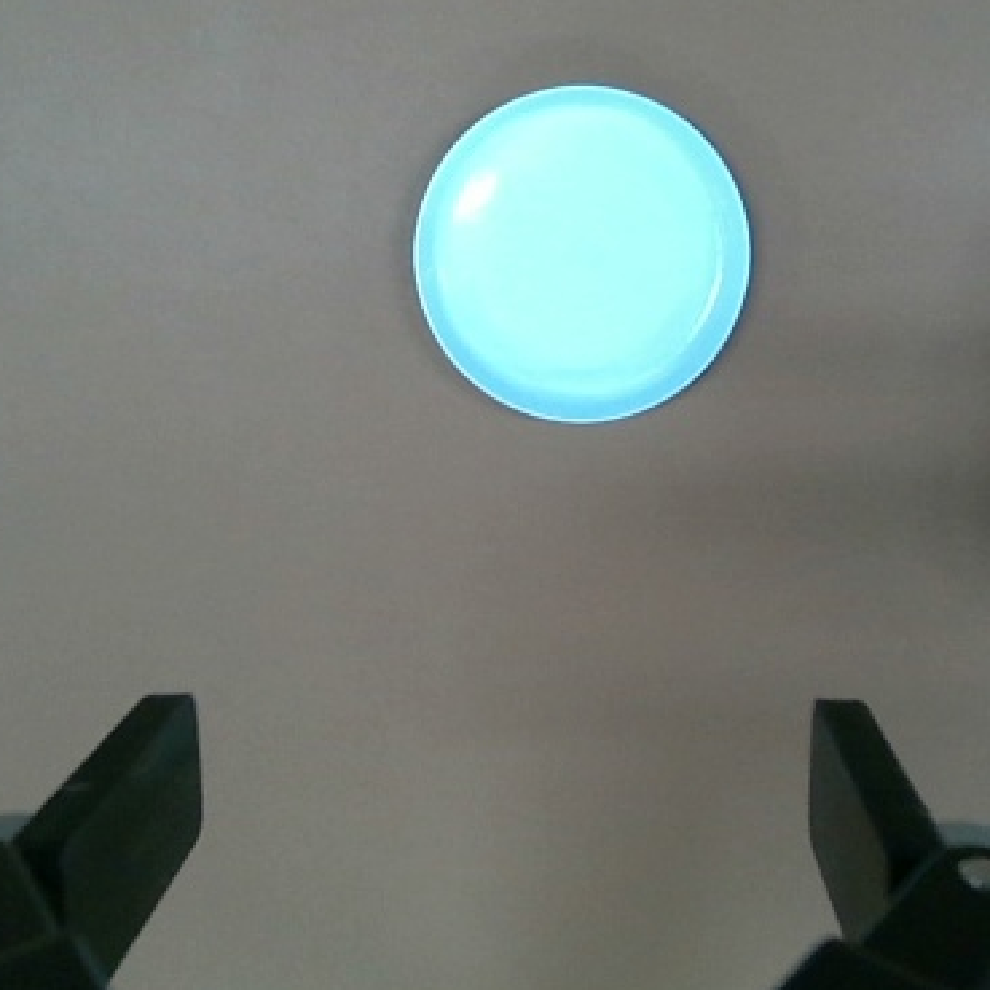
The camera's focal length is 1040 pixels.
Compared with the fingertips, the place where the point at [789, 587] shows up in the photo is higher.
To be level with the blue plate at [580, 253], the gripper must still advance 43 cm.
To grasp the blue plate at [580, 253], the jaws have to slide right.
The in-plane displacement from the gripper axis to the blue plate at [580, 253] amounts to 2 cm to the right and 9 cm up.
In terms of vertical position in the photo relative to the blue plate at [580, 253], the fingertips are further down.
